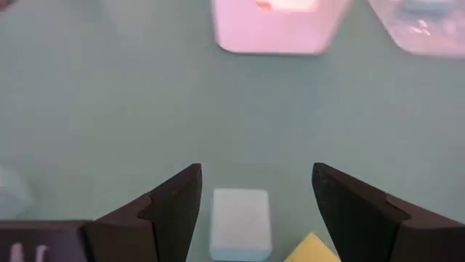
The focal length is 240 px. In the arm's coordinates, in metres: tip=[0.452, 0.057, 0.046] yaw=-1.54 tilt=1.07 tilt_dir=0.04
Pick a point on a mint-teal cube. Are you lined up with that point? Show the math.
Mint-teal cube: pixel (240, 222)
Spot straight below the gripper: (252, 199)
Offset right in the image: about -0.007 m
Offset up in the image: about -0.013 m
Image right, in the arm's axes = (cos(yaw), sin(yaw)) = (cos(-1.54), sin(-1.54)) = (0.031, -1.000)
Image up, in the arm's axes = (-sin(yaw), cos(yaw)) = (1.000, 0.031)
Move = offset right * image right + offset up * image up = -0.007 * (0.031, -1.000) + (-0.013) * (1.000, 0.031) = (-0.013, 0.007) m
Goal = tip + move = (0.452, 0.057) + (-0.013, 0.007) = (0.439, 0.064) m
Distance to move = sqrt((-0.013)^2 + 0.007^2) = 0.015 m
Lined up (within 0.02 m)? 0.015 < 0.02, so yes
